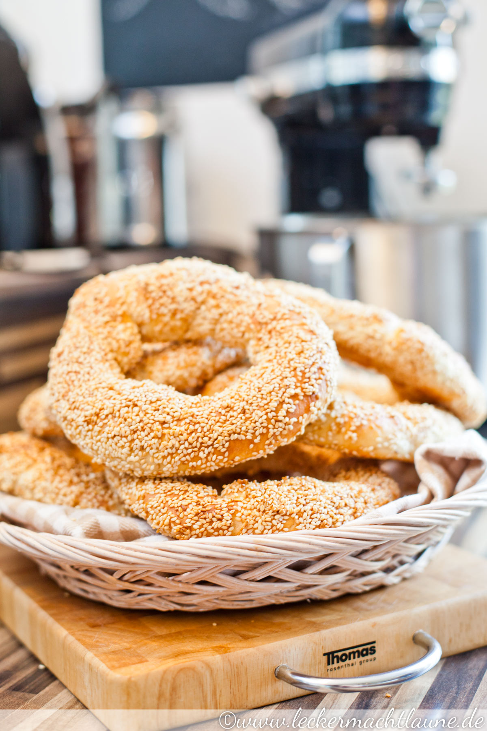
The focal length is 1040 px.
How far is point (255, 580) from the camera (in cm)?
58.4
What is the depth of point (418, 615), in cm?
60.1
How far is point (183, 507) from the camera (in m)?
0.59
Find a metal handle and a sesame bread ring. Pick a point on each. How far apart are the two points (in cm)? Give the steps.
Metal handle: pixel (367, 679), depth ≈ 55.9 cm
Sesame bread ring: pixel (249, 505), depth ≈ 59.0 cm
Difference in the image plane ≈ 10.9 cm
Depth difference = 59.0 - 55.9 = 3.1 cm
Distance = √(difference in the image plane² + depth difference²) = √(10.9² + 3.1²) = 11.3 cm
